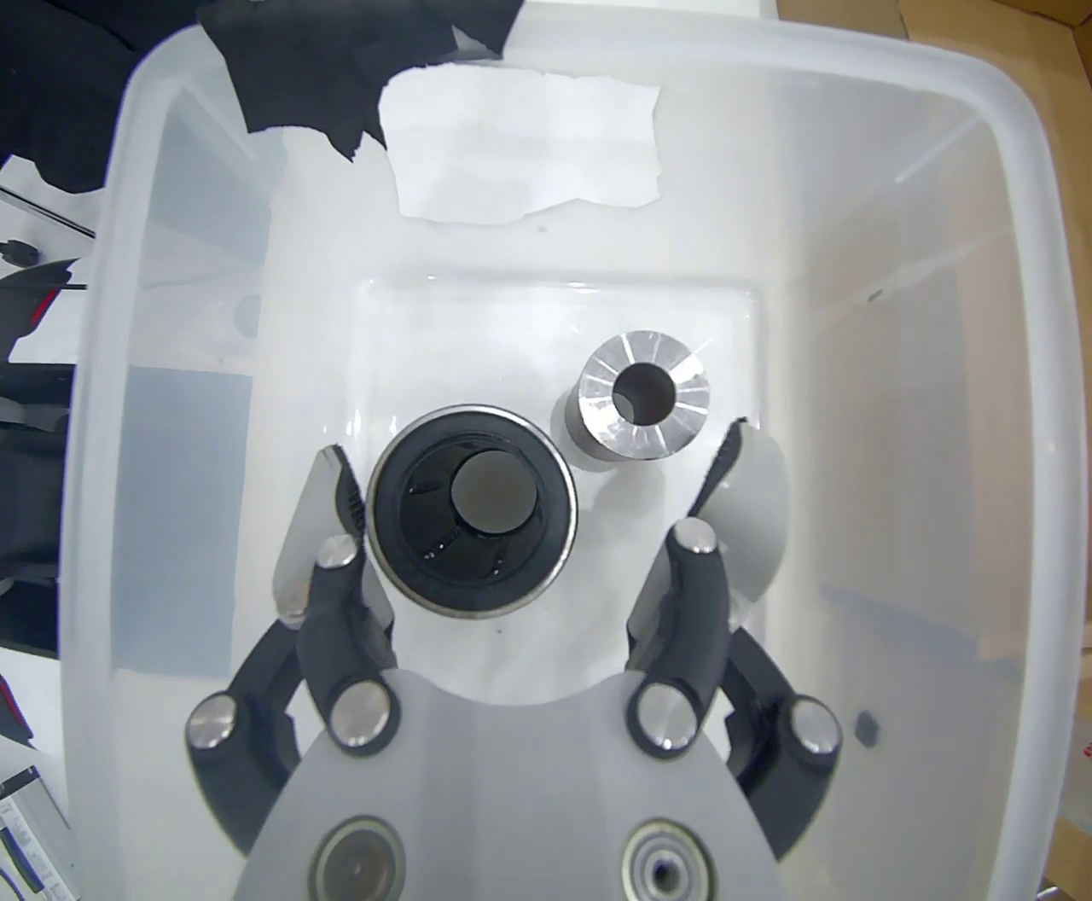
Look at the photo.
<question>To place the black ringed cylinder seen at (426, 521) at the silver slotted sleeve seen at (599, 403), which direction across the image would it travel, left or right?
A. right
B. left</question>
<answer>A</answer>
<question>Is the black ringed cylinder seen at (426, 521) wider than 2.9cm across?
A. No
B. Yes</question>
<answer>B</answer>
